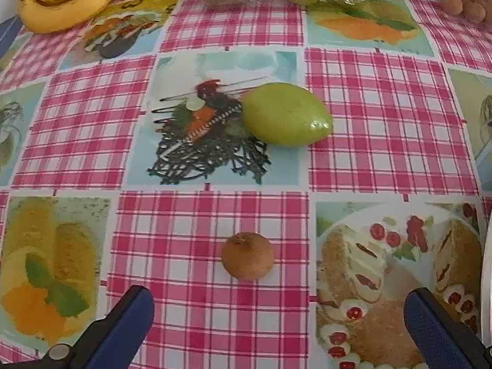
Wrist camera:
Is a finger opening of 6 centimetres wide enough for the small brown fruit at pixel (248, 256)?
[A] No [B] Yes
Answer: [B] Yes
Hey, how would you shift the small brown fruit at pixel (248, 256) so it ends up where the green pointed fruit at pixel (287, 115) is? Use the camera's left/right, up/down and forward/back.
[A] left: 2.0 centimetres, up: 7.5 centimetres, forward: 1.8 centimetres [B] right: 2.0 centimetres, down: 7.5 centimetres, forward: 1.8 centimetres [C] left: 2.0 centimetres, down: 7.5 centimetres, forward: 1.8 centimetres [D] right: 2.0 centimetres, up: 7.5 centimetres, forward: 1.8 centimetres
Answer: [D] right: 2.0 centimetres, up: 7.5 centimetres, forward: 1.8 centimetres
